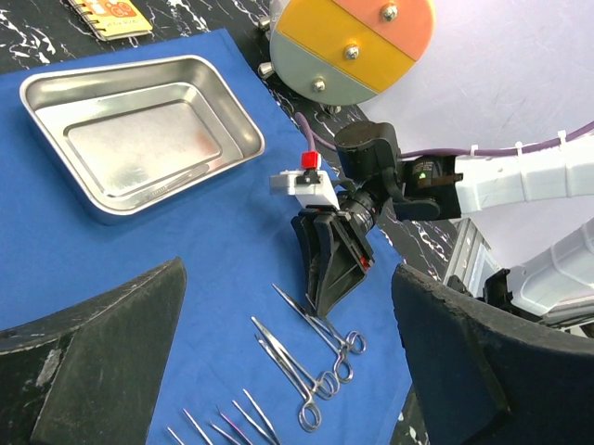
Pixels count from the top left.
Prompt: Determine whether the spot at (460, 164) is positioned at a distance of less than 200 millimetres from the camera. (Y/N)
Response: N

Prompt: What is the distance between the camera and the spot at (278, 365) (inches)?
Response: It's roughly 16.1 inches from the lens.

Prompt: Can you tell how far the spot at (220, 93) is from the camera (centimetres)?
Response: About 49.2 centimetres from the camera.

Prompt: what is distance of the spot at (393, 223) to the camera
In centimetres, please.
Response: I'd estimate 66.8 centimetres.

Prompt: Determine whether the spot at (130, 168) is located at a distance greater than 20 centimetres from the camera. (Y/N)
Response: Y

